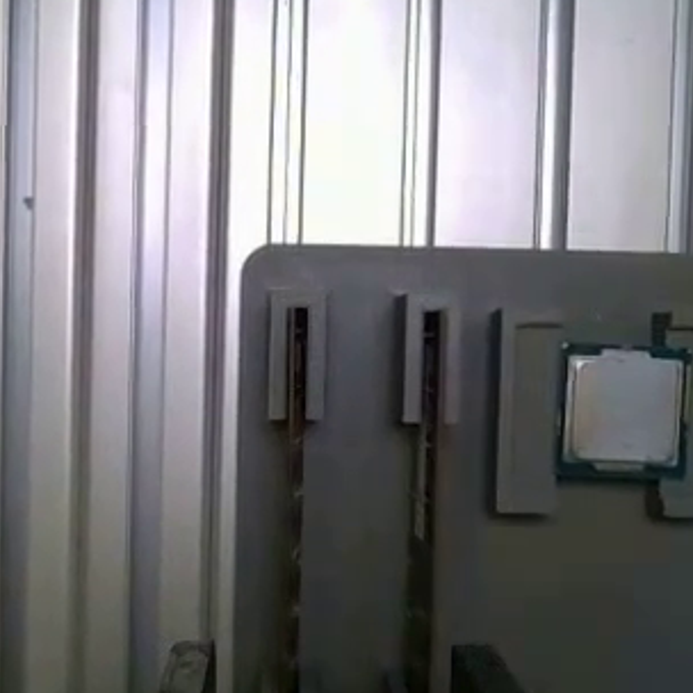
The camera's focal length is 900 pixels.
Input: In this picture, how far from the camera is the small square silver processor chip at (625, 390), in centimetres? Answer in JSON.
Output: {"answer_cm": 24.7}
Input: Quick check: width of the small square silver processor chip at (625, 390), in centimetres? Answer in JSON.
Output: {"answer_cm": 3.3}
